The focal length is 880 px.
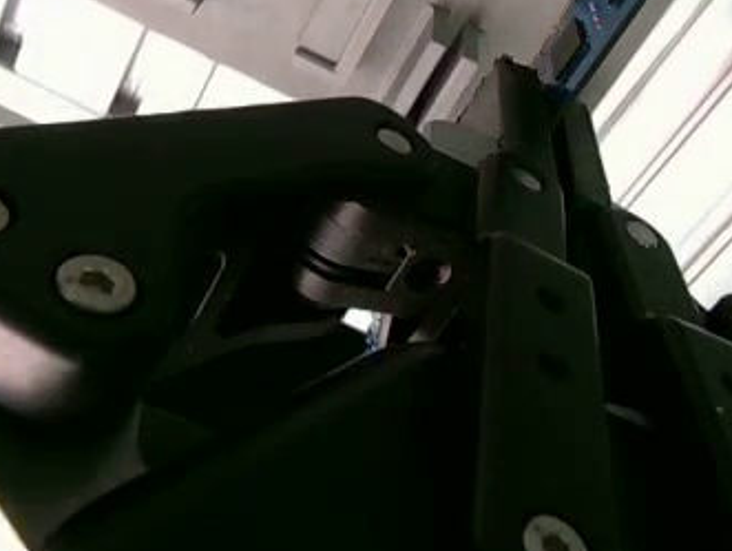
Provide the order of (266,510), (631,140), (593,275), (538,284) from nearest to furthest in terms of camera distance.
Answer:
(266,510) < (538,284) < (593,275) < (631,140)

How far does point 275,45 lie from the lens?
0.26 metres

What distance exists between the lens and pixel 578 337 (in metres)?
0.09

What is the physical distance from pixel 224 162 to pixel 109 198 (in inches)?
0.57

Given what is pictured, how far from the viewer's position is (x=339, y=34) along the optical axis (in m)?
0.25

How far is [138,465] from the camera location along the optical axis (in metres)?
0.07

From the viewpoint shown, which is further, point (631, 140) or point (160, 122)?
point (631, 140)

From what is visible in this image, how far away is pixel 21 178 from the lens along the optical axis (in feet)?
0.27

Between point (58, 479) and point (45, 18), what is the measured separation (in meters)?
0.24

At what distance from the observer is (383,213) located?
10.5 cm

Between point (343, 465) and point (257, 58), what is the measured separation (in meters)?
0.21

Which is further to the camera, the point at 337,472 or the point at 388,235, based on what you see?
the point at 388,235

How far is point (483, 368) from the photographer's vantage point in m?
0.08

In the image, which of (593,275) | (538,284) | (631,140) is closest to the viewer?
(538,284)

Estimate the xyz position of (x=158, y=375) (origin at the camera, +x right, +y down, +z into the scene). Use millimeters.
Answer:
(-19, 9, 83)

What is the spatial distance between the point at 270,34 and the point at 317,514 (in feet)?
0.70

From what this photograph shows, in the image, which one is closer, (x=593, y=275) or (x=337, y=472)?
(x=337, y=472)

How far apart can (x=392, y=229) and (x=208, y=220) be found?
0.98 inches

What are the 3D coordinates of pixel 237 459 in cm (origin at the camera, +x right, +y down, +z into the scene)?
(-1.0, 1.4, 7.1)

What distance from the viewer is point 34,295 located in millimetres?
71

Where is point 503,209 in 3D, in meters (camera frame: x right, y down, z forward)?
(0.017, -0.008, 0.108)

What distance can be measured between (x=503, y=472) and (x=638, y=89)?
8.70 inches

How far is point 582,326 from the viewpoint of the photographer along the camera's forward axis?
91mm
